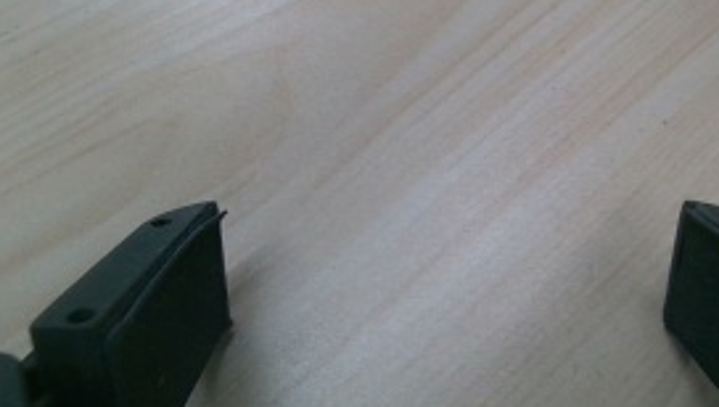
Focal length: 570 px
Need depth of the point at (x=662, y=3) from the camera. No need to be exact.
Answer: From the viewpoint of this photo, the point at (x=662, y=3) is 14 centimetres away.
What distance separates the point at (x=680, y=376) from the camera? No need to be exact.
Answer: From the lens, the point at (x=680, y=376) is about 10 centimetres away.
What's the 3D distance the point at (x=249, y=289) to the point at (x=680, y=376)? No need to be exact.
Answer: The 3D distance between the point at (x=249, y=289) and the point at (x=680, y=376) comes to 8 centimetres.
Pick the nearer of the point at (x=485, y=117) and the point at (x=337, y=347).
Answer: In this photo, of the point at (x=485, y=117) and the point at (x=337, y=347), the one closer to the camera is the point at (x=337, y=347).
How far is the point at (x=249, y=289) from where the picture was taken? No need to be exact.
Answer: The point at (x=249, y=289) is at a depth of 11 centimetres.
